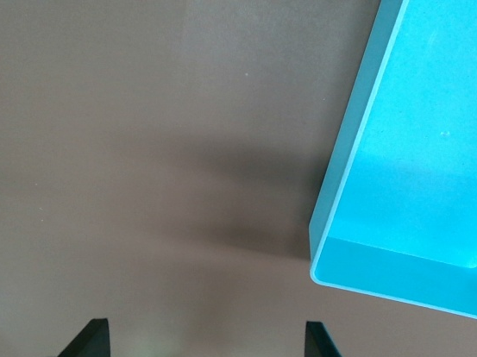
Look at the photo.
Centering the claw on the turquoise bin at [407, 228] means moving it 22.8 cm to the right and 0.7 cm up.
The turquoise bin lies at roughly 40.7 cm from the camera.
